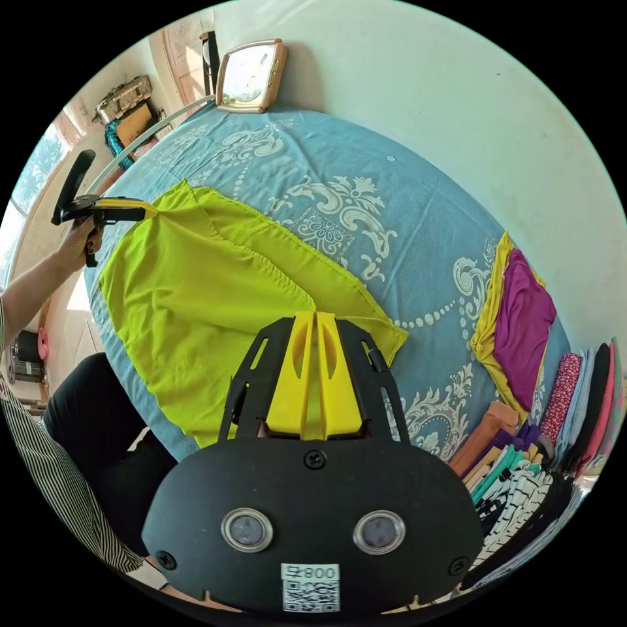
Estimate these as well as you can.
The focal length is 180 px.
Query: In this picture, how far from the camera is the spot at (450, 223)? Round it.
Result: 39 cm
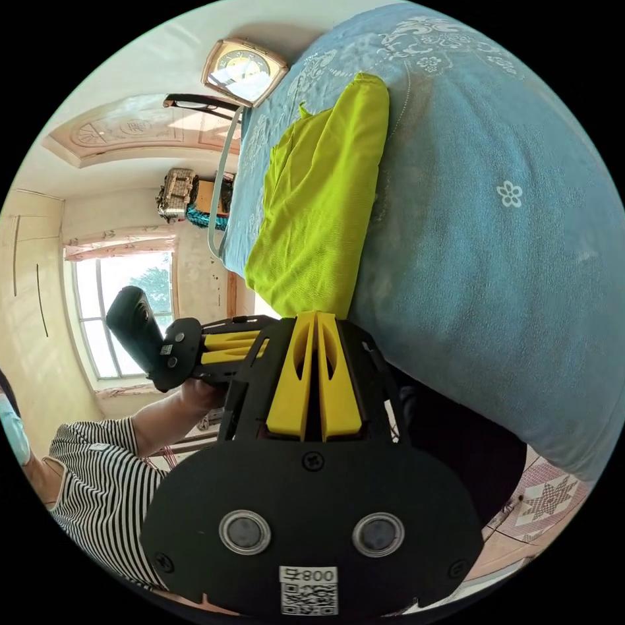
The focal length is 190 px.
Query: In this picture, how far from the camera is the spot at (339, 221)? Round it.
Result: 20 cm
